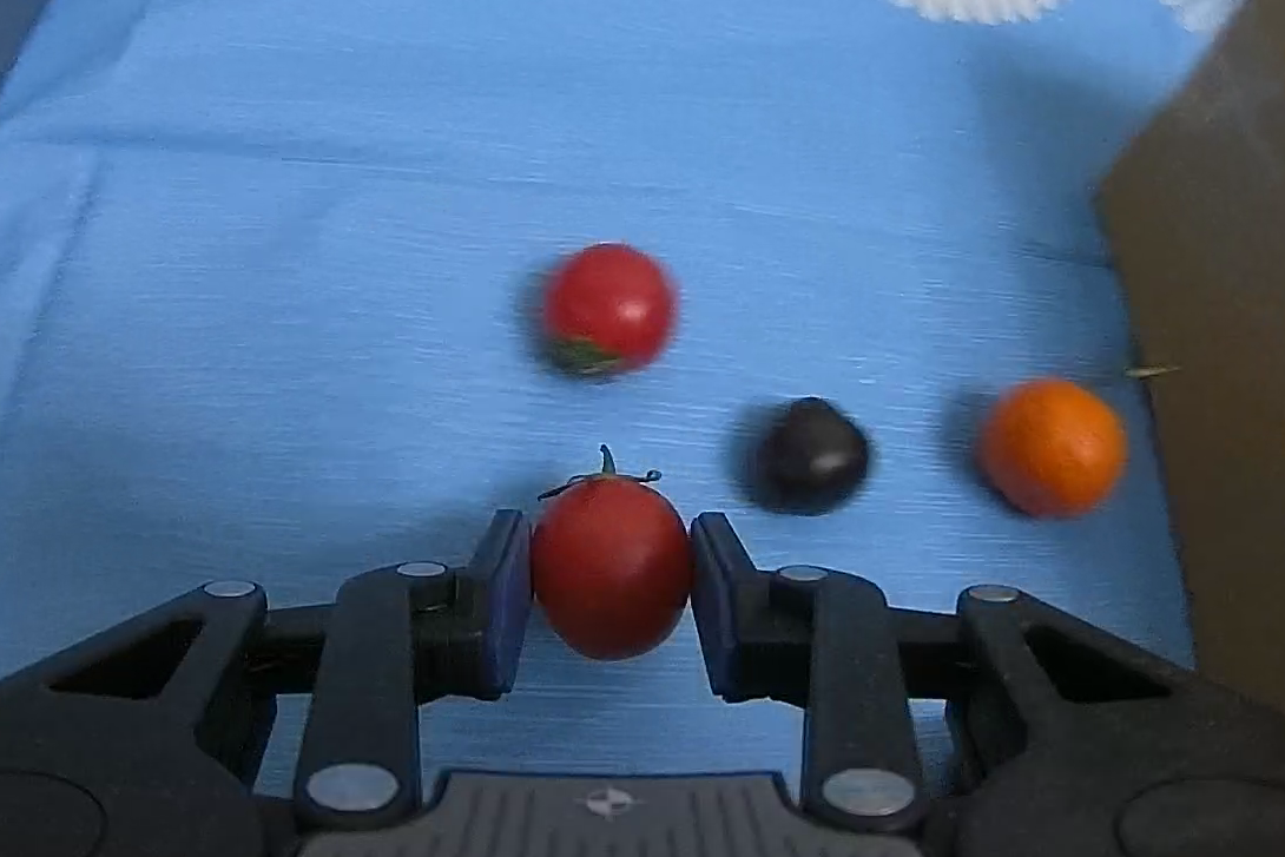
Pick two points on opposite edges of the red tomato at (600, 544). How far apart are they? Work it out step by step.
Real span ≈ 3.3 cm
Edge pixels: (567, 480), (655, 647)
Span in the image = √((655 - 567)² + (647 - 480)²) = 189 px
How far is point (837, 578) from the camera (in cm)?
10.3
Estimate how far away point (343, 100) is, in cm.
24.2
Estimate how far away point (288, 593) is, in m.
0.17
